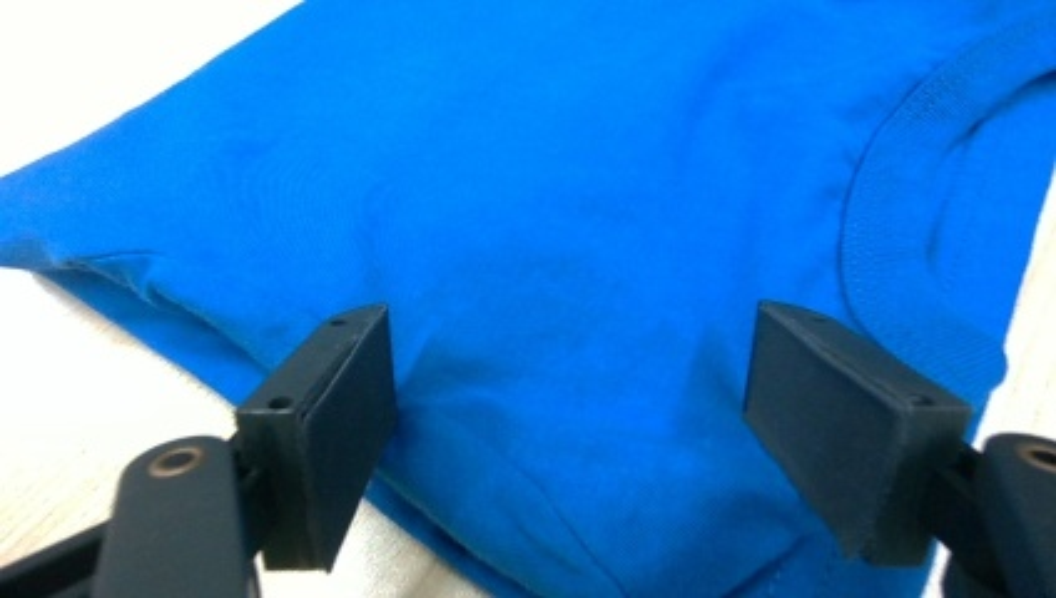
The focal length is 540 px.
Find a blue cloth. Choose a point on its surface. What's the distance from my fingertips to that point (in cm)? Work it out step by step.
Where the fingertips would meet: at (573, 335), depth ≈ 11.4 cm
Blue cloth: at (566, 173), depth ≈ 13.8 cm
Forward = object depth - fingertip depth = 13.8 - 11.4 = 2.4 cm
Right of the fingertips ≈ 0.0 cm
Down from the fingertips ≈ -4.0 cm
Straight-line distance = sqrt(forward^2 + right^2 + down^2) = sqrt(2.4^2 + 0.0^2 + (-4.0)^2) = 4.7 cm
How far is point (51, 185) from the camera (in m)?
0.133
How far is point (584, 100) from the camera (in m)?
0.155
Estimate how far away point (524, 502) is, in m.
0.090
